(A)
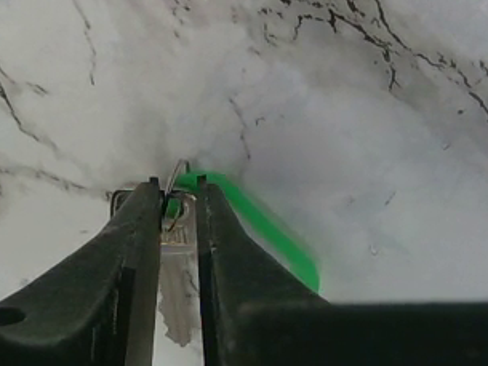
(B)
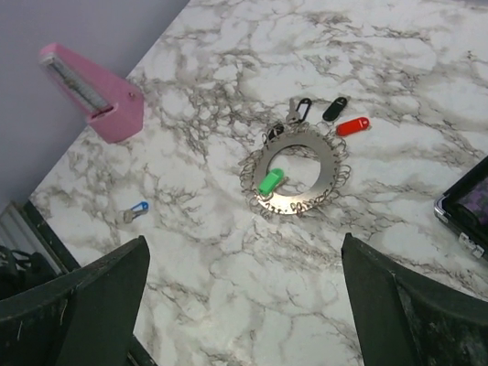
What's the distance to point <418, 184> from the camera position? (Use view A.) About 148 millimetres from the camera.
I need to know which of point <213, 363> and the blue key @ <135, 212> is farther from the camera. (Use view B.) The blue key @ <135, 212> is further.
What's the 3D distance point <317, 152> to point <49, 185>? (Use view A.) Close to 71 millimetres.
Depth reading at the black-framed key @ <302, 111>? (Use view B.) 588 millimetres from the camera.
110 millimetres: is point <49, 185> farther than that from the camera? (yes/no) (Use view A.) yes
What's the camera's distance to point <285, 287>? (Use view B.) Close to 471 millimetres.
